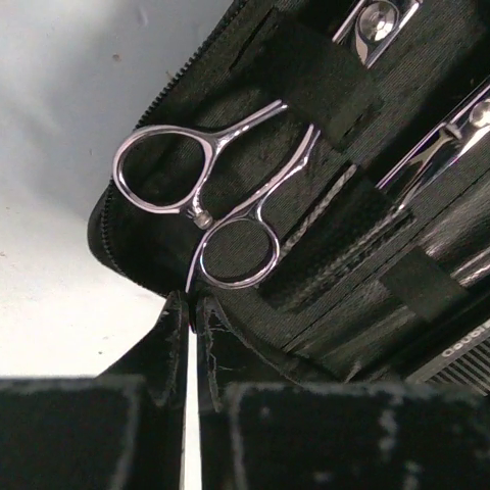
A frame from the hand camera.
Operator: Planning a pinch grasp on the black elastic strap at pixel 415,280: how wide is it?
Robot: I'd estimate 0.7 inches.
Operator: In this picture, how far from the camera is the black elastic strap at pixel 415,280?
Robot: It's 5.8 inches away.
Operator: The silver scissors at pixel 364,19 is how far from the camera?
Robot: Roughly 4.2 inches.
